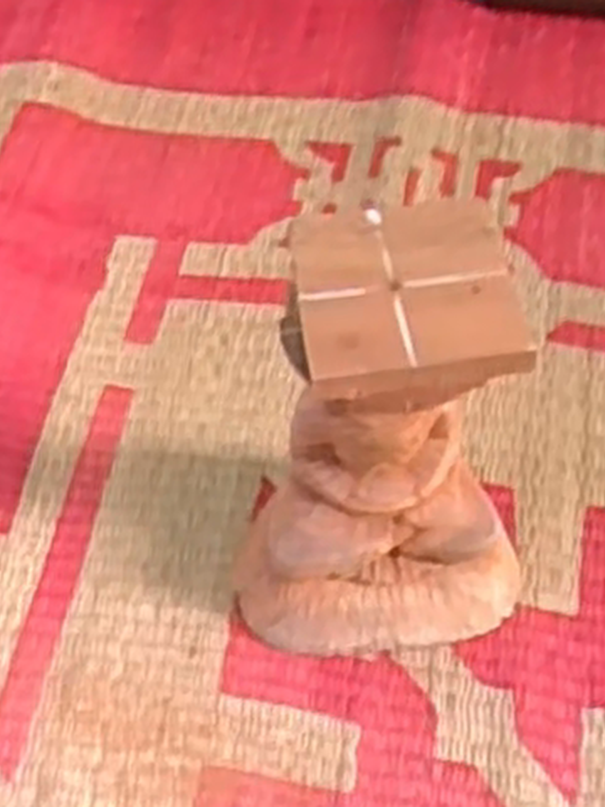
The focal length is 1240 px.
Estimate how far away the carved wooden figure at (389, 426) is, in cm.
50.3
